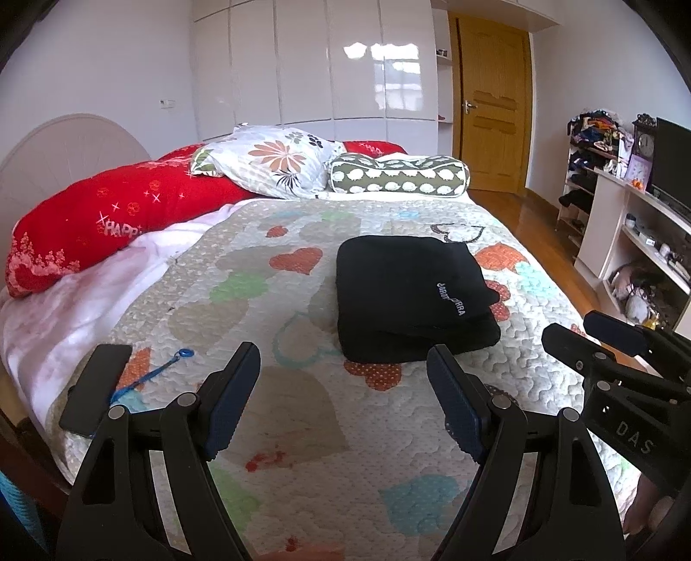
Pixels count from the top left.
I'd like the distance from the camera to the surface at (115, 239). Give it in centimeters.
Answer: Approximately 54.2 centimeters.
How far off is the surface at (293, 503) from whoever took this picture (centimeters)?
Answer: The depth is 14.7 centimeters.
What distance is the surface at (270, 193) from the camera at (centimeters)?
Answer: Somewhere near 72.4 centimeters.
